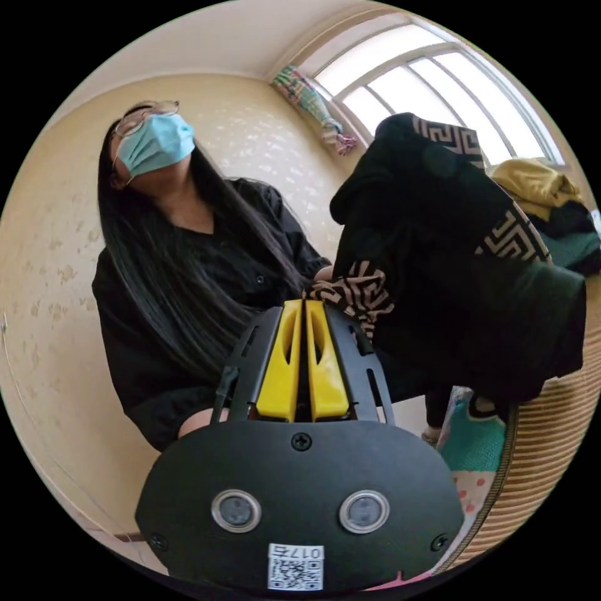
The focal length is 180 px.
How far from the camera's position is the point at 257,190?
392mm
